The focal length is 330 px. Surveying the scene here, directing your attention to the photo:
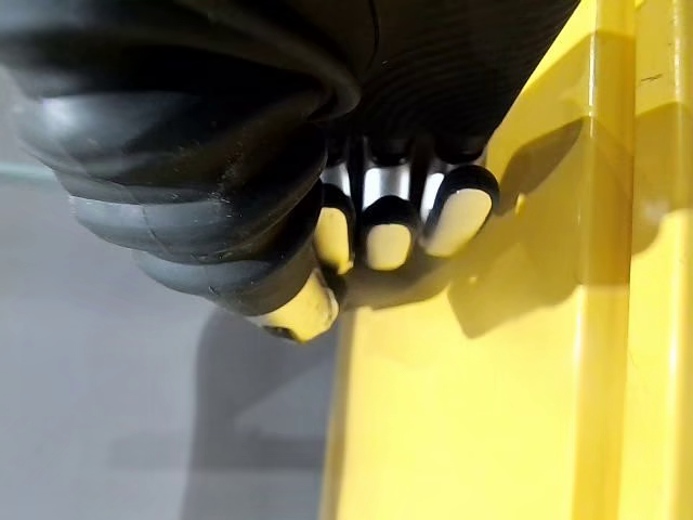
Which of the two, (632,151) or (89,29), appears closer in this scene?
(89,29)

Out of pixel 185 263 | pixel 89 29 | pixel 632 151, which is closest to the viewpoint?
pixel 89 29

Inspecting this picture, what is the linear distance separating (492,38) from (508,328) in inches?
3.53

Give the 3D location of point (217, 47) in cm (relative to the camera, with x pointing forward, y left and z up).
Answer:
(4.3, 1.6, 3.0)

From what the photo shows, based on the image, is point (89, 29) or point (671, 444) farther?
point (671, 444)

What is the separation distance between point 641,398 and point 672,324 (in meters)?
0.023

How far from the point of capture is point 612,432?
0.331ft

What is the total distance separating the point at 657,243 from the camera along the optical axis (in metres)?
0.090

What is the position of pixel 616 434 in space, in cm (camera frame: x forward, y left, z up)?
(10.2, -8.6, -5.0)

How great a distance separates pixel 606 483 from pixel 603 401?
25mm

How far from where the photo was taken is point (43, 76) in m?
0.041

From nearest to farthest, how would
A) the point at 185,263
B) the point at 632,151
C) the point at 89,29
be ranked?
1. the point at 89,29
2. the point at 185,263
3. the point at 632,151

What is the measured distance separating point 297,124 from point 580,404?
0.370ft

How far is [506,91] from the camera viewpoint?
0.267ft

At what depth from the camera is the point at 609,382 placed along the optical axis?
9.9cm

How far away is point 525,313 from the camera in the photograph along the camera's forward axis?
11.3 cm

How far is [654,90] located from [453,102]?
65 mm

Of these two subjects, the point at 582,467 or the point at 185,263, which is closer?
the point at 185,263

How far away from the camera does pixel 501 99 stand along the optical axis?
0.273 ft

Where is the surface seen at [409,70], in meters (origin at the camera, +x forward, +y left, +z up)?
(0.069, -0.015, 0.043)

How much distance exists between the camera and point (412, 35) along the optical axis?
0.061 m

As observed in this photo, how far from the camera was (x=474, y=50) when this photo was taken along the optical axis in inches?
2.66
